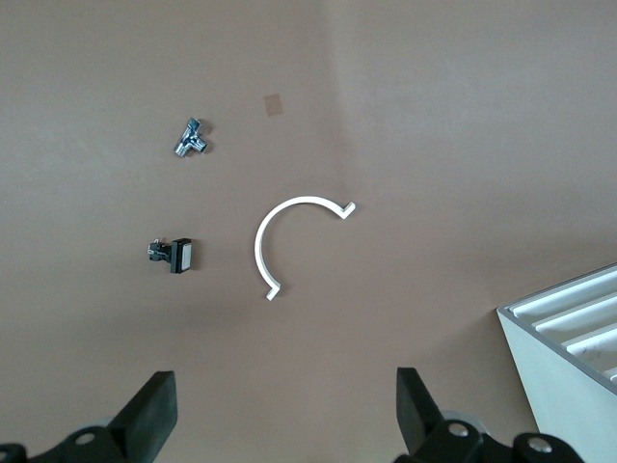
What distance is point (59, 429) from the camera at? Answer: From where the picture was taken, point (59, 429) is about 64.0 cm away.
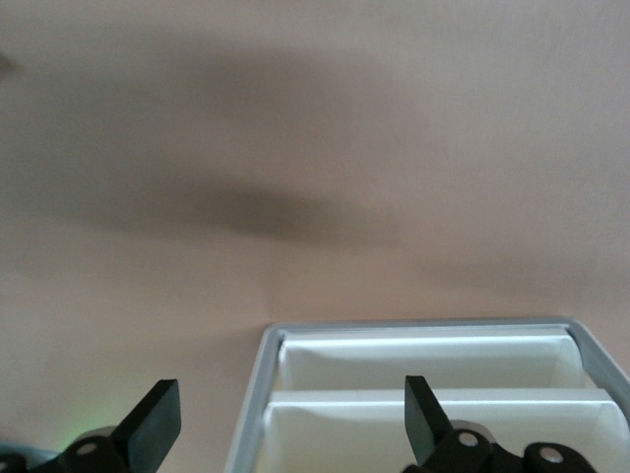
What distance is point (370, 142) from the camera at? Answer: From where the picture was taken, point (370, 142) is about 27.6 cm away.
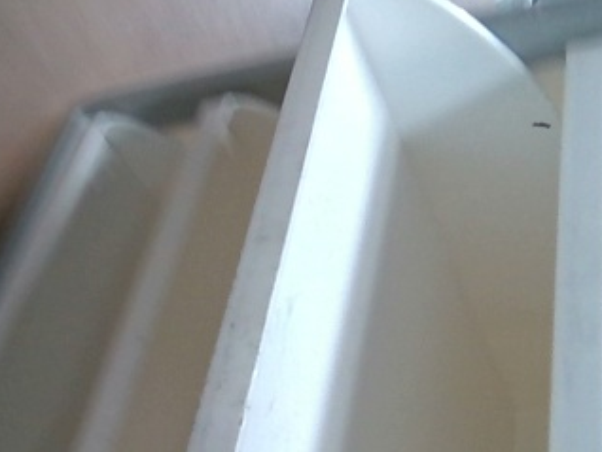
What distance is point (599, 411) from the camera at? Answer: From where the picture was taken, point (599, 411) is about 17.0 cm away.
